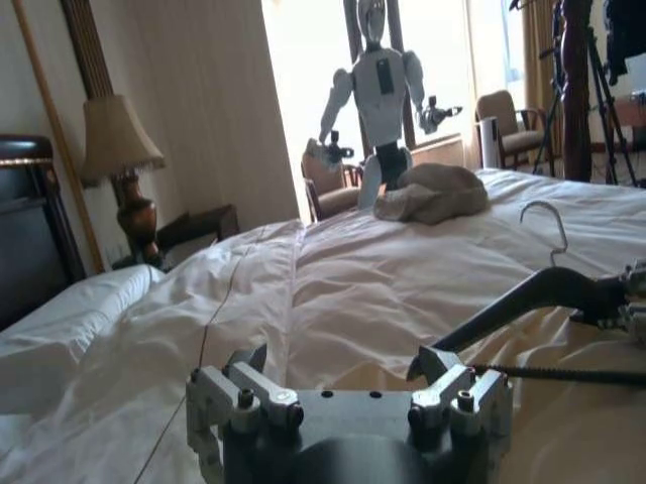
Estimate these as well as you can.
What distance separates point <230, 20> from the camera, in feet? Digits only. 10.4
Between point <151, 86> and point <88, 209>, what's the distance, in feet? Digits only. 5.3
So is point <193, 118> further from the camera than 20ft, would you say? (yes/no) no
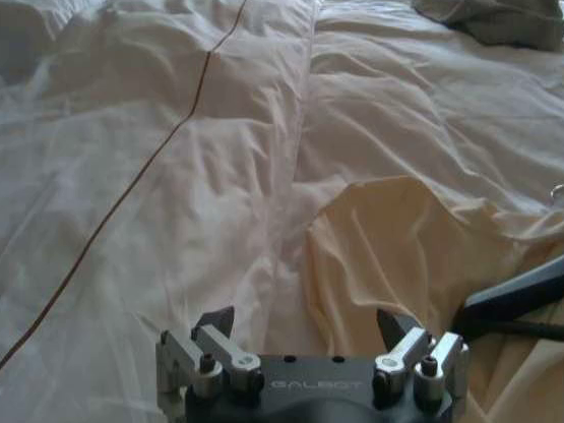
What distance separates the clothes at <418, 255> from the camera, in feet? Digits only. 1.1
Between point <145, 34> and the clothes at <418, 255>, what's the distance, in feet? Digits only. 1.8
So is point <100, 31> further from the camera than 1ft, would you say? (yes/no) yes
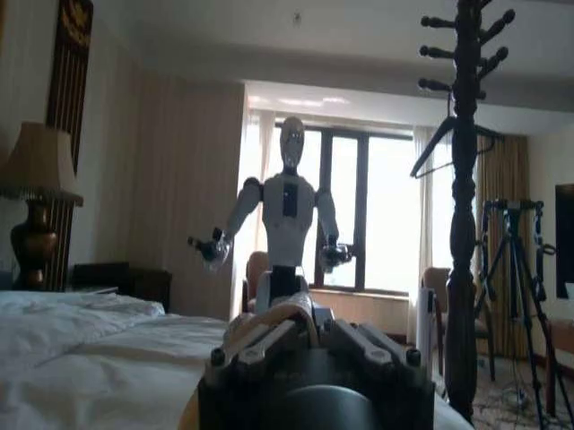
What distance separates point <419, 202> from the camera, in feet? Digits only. 14.0
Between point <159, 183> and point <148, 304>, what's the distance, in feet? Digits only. 7.2
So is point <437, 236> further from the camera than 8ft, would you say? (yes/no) yes
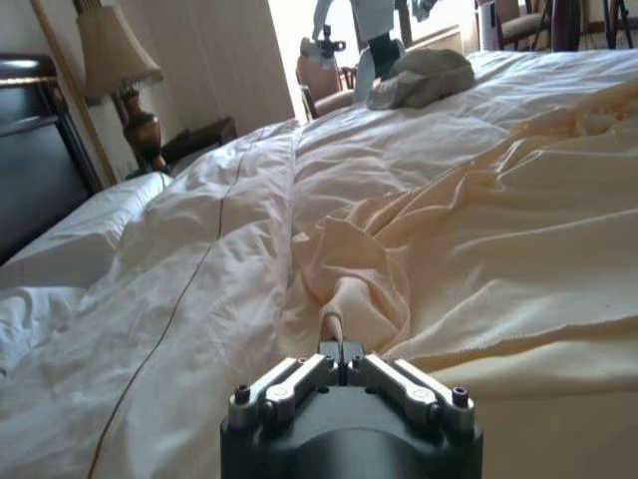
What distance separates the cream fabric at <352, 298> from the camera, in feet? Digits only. 1.4
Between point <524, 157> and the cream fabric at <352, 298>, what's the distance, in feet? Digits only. 1.3
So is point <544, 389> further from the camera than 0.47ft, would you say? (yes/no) yes
